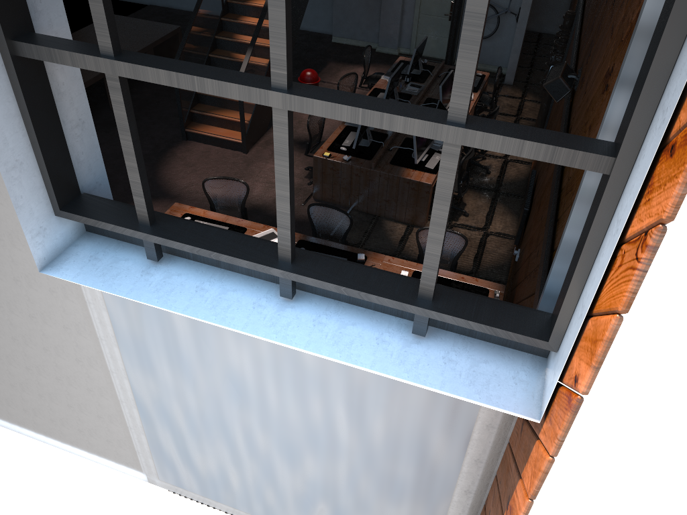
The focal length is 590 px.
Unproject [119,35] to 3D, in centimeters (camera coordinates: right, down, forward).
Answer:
(-439, -436, 1167)

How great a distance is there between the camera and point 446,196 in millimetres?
2099

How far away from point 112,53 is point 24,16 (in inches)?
17.7

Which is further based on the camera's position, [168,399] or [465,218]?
[465,218]

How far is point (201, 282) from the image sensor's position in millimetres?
2814

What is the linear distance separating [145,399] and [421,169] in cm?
513

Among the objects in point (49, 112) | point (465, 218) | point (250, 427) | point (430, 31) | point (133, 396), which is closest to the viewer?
point (49, 112)

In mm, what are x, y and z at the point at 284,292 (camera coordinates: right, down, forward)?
(-269, 156, 2693)

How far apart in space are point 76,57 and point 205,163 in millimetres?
7434

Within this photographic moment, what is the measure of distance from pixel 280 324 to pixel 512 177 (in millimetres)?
7776

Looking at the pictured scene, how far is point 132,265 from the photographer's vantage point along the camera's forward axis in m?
2.89

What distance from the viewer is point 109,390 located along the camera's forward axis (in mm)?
4569

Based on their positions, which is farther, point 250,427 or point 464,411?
point 250,427

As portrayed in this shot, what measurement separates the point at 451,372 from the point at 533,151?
1.02 metres

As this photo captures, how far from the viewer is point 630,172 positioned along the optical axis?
1.77 m

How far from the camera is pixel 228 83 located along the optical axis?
209cm

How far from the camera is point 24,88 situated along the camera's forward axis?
7.95 feet

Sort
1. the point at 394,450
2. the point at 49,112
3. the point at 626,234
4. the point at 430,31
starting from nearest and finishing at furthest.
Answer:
1. the point at 626,234
2. the point at 49,112
3. the point at 394,450
4. the point at 430,31

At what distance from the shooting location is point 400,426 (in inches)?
141

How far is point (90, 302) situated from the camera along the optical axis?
3913 millimetres

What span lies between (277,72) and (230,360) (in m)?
2.22

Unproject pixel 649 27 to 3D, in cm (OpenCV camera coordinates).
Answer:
(97, -73, 188)
